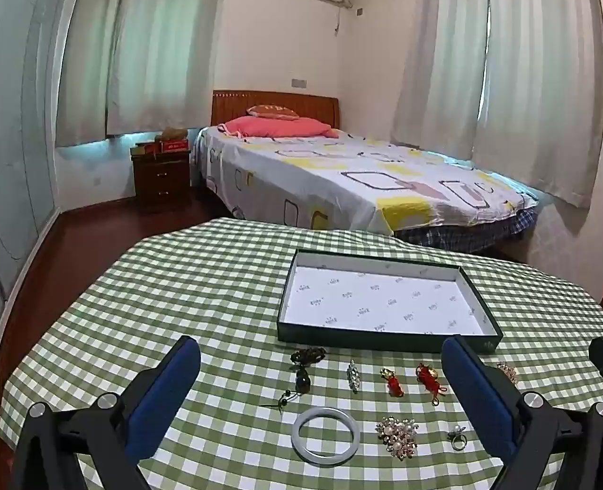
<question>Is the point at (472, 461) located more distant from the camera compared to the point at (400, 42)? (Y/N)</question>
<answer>N</answer>
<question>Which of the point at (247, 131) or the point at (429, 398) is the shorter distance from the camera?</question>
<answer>The closer one is the point at (429, 398).</answer>
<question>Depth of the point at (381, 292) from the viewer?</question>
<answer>It's 0.490m away.</answer>
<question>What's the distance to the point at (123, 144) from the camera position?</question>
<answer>Around 1.999m.</answer>
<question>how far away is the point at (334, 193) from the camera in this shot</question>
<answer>It's about 0.868m away.</answer>
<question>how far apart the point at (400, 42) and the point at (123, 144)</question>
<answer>It comes to 2.515m.</answer>
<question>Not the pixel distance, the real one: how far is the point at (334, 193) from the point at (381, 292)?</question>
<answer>I get 0.448m.</answer>
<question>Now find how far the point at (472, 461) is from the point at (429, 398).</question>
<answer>The distance is about 0.100m.</answer>
